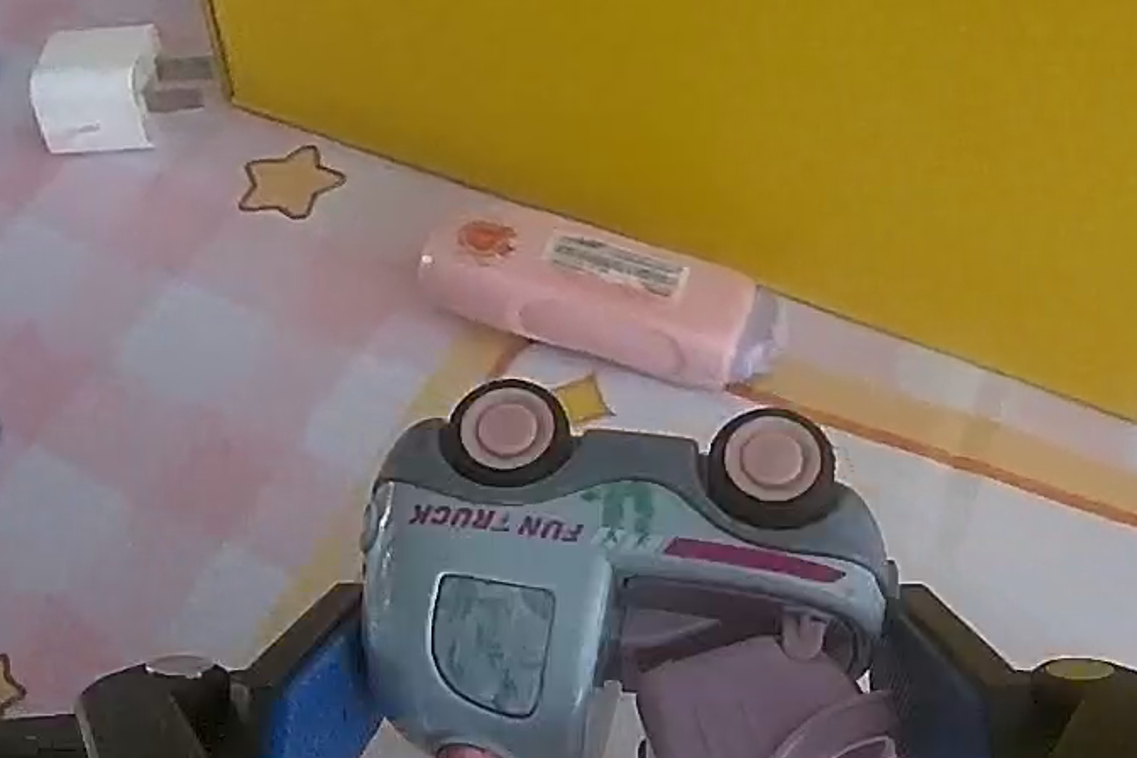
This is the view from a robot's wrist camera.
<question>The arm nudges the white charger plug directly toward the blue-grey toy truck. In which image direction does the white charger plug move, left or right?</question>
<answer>right</answer>
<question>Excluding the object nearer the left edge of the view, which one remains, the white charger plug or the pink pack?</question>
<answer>the pink pack</answer>
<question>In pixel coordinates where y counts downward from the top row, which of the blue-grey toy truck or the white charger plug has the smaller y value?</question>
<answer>the white charger plug</answer>
